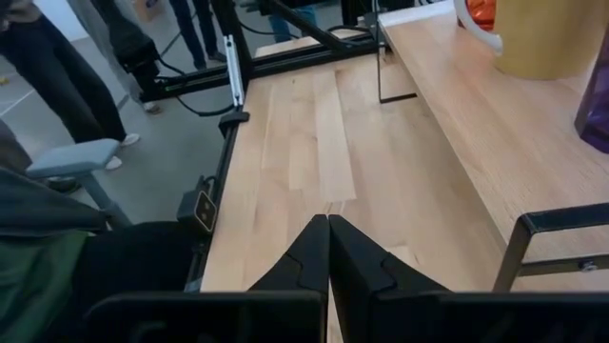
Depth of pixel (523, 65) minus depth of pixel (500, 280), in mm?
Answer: by 86 mm
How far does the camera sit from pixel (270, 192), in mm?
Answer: Looks like 452 mm.
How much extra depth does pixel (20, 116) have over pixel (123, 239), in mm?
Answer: by 2302 mm
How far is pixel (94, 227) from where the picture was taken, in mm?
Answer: 659 mm or so.
